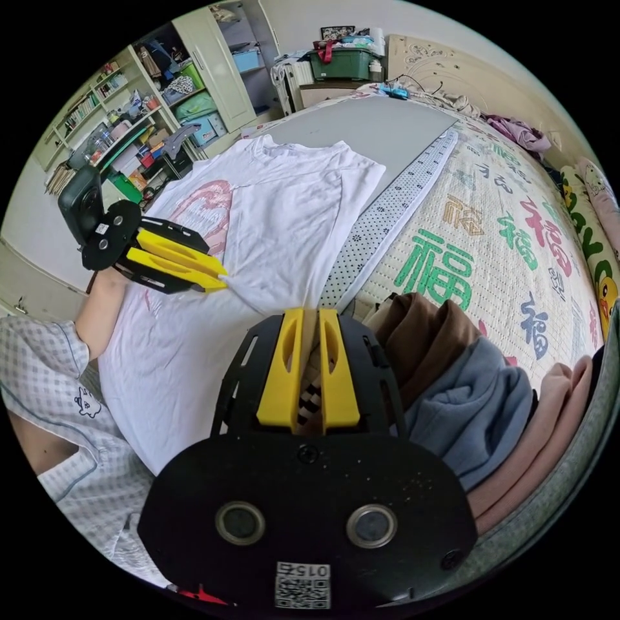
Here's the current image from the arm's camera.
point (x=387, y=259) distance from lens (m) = 0.294
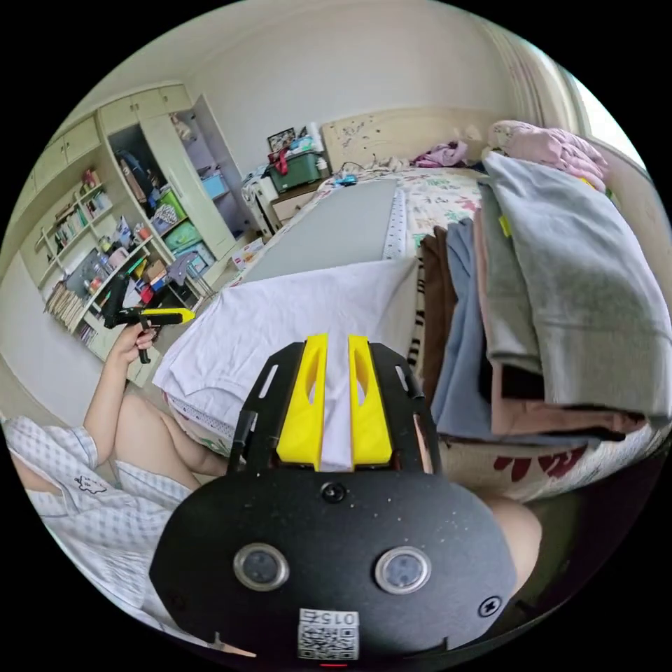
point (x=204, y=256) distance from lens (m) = 2.856
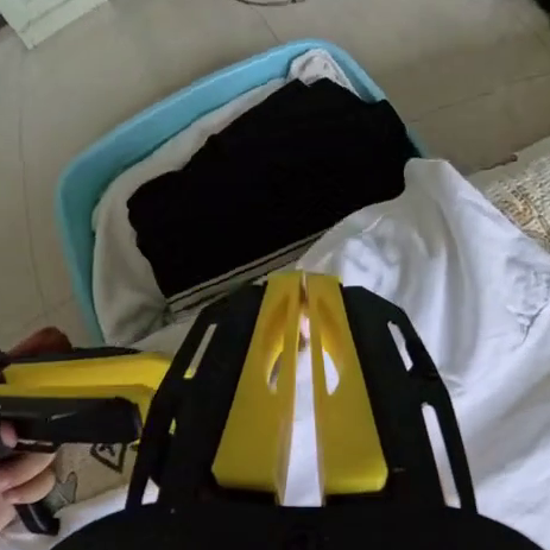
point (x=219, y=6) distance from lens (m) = 1.346
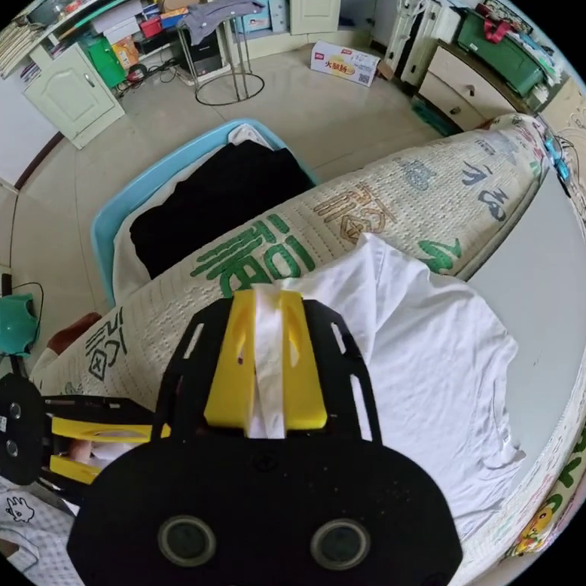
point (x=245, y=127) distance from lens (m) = 0.660
